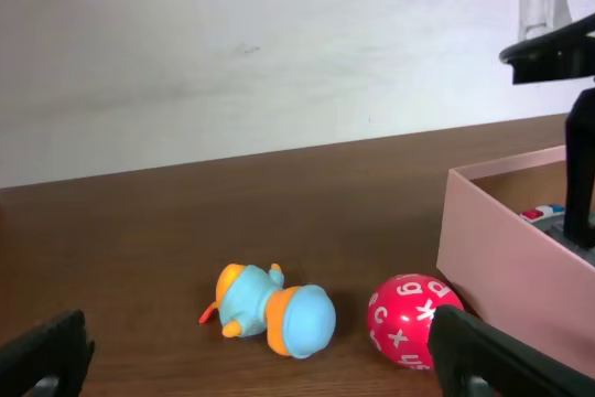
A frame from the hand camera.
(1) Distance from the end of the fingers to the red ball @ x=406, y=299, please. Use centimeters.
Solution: The fingertips are 17.5 centimeters from the red ball @ x=406, y=299.
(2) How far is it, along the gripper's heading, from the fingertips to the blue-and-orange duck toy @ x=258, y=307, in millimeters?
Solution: 144 millimeters along the approach axis.
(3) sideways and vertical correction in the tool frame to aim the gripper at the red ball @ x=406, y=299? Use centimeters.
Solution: In gripper coordinates, pointing the fingers straight at the red ball @ x=406, y=299 calls for a shift of 9.5 centimeters right and 9.3 centimeters down.
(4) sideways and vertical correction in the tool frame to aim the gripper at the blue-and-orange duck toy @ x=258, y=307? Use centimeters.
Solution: The sideways and vertical offset from the gripper's axis to the blue-and-orange duck toy @ x=258, y=307 is 0.4 centimeters left and 12.7 centimeters down.
